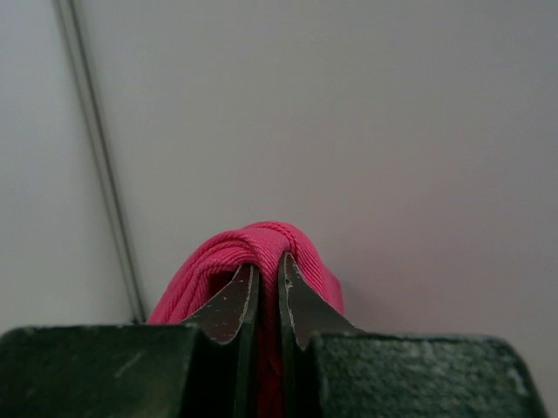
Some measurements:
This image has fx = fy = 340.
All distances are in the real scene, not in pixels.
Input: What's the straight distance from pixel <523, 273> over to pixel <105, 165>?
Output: Roughly 0.696 m.
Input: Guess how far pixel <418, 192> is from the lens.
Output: 0.303 m, roughly.
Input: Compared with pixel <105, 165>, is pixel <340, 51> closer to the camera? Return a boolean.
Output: true
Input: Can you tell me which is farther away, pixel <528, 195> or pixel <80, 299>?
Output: Pixel <80, 299> sits farther back.
